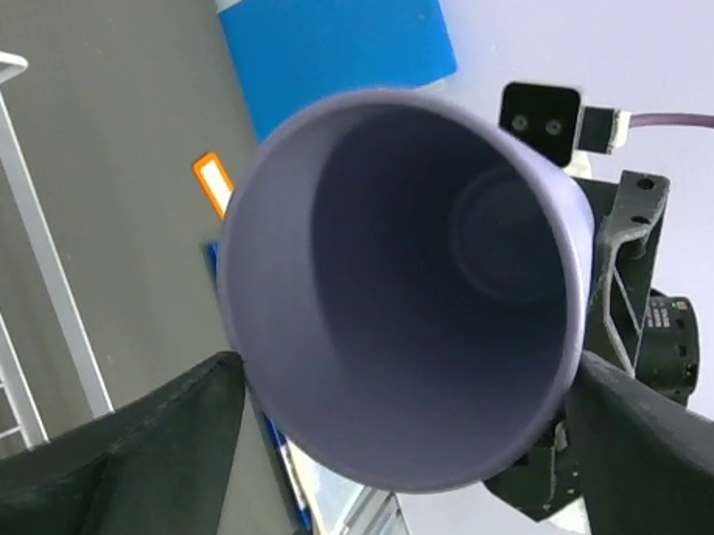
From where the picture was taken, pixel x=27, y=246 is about 45.2 cm away.
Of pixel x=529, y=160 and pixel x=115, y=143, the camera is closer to pixel x=529, y=160.
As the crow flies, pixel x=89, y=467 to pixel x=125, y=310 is 46.5 cm.
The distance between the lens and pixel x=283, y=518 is 63.1 cm.
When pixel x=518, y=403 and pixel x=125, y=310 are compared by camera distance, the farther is pixel x=125, y=310.
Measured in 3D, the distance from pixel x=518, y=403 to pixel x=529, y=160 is 6.7 cm.
